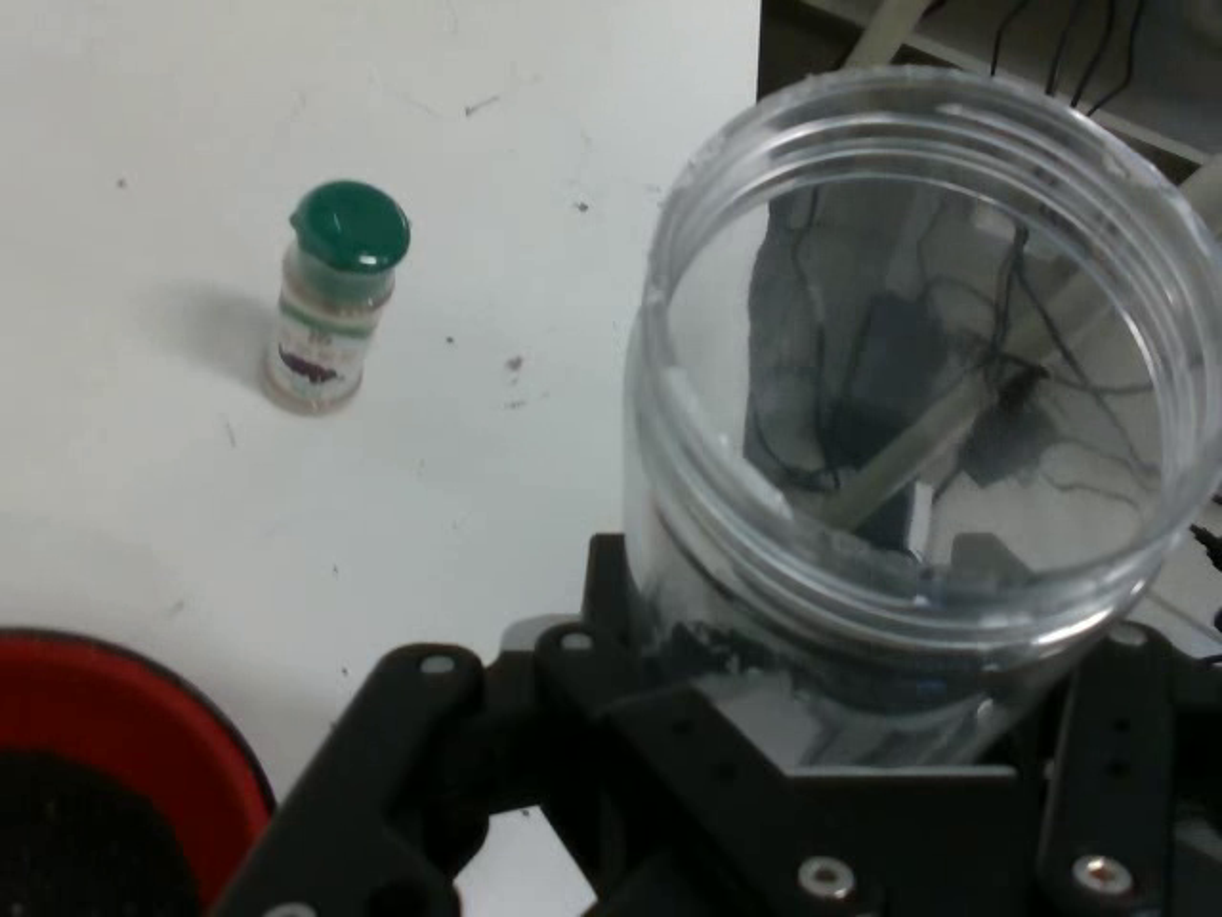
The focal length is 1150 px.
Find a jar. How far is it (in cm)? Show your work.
Location: (354, 234)
Edges: (282, 280), (380, 313)
Size in the image = sqrt((380 - 282)^2 + (313 - 280)^2) = 103 px
Actual size: about 3.4 cm
Depth = focal length * actual size / size in the image = 1150 * 3.4 / 103 = 38.0 cm
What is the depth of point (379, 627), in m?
0.43
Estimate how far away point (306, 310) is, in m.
0.40
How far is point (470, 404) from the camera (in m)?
0.48
